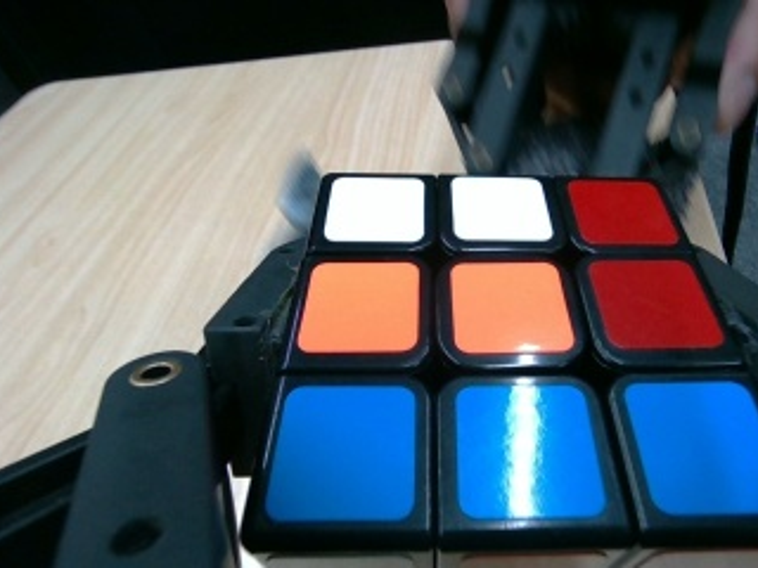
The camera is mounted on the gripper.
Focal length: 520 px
Please work out how wide the cube located at (512, 356) is. Reply in plain English.
I'd put it at 0.019 m.

